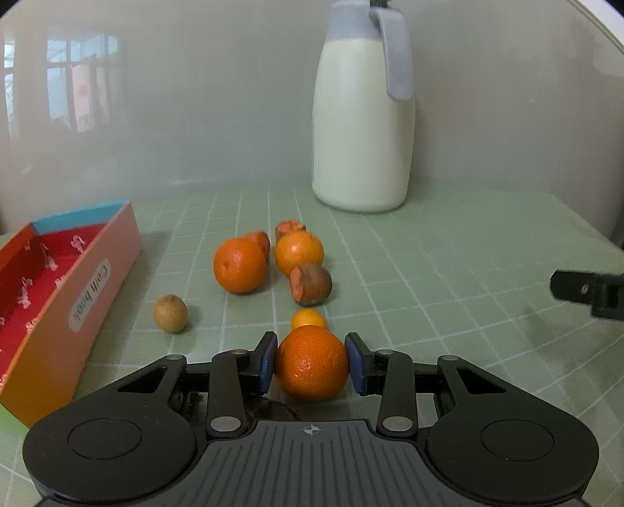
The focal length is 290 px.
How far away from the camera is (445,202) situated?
0.394 meters

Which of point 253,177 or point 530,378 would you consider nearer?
point 530,378

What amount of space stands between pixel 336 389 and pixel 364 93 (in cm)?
28.1

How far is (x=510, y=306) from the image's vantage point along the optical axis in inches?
8.13

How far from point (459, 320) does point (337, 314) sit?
0.306 feet

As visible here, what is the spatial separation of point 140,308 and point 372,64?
1.050 feet

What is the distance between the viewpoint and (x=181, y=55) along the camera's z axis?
1.066 feet

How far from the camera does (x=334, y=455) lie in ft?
0.161

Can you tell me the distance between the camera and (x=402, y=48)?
21.5 centimetres

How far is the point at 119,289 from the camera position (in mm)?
224

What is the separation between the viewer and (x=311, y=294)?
7.82 inches

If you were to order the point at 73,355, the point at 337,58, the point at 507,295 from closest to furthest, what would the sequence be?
the point at 73,355, the point at 507,295, the point at 337,58

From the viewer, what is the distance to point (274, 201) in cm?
38.2

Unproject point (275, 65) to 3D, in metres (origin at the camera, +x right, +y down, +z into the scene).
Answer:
(-0.052, -0.270, 0.356)

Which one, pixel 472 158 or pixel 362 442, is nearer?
pixel 362 442

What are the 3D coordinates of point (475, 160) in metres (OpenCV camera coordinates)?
(0.298, -0.174, 0.459)

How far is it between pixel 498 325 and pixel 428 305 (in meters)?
0.060

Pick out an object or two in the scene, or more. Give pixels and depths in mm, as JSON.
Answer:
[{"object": "round orange mandarin", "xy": [311, 365], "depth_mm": 125}]
